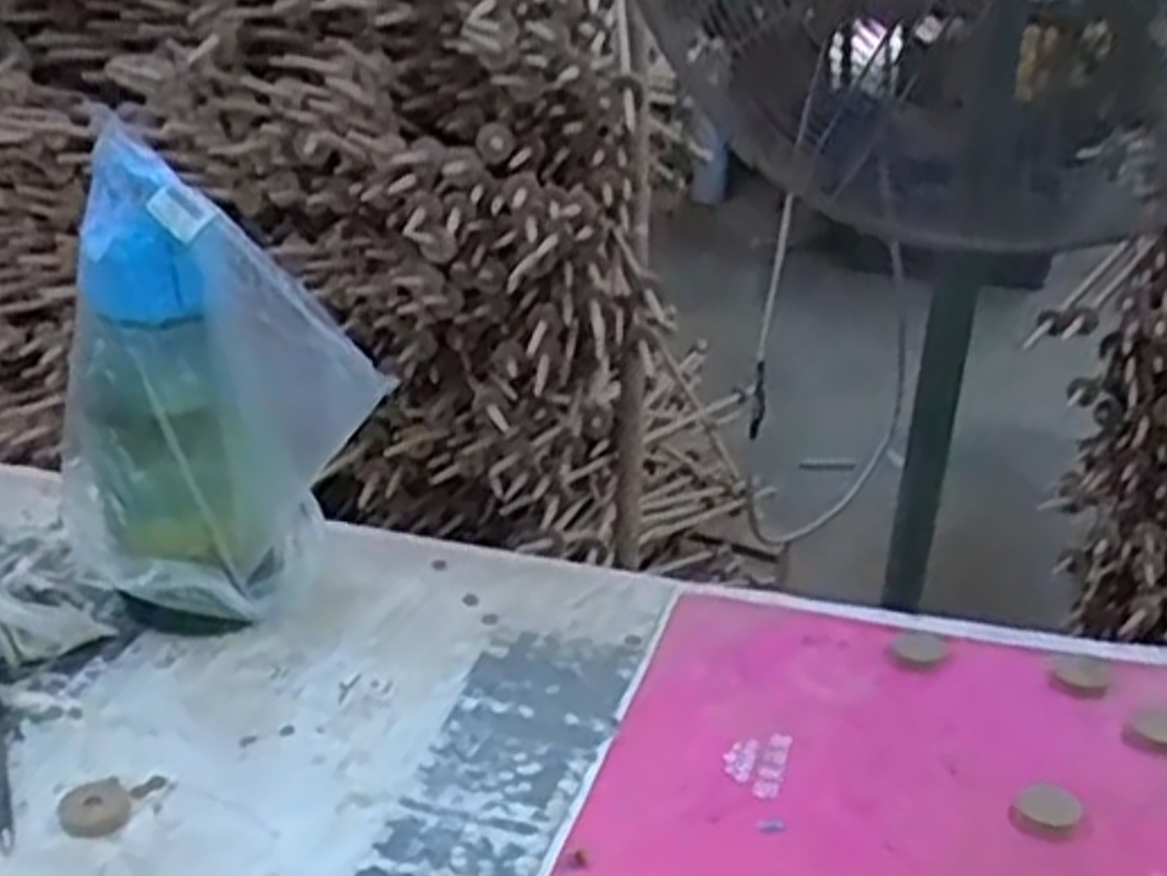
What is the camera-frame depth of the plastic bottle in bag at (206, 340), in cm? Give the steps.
Opposite edges: (152, 150), (117, 592)
Actual span across the view: about 26.8 cm
Apparent span = sqrt((152 - 117)^2 + (592 - 150)^2) = 443 px
Focal length: about 1330 px
Distance = focal length * actual span / apparent span = 1330 * 26.8 / 443 = 80.5 cm
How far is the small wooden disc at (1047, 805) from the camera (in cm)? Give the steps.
Opposite edges: (1011, 809), (1083, 809)
Actual span across the view: about 3.9 cm
Apparent span = 1083 - 1011 = 72 px
Distance = focal length * actual span / apparent span = 1330 * 3.9 / 72 = 72.0 cm
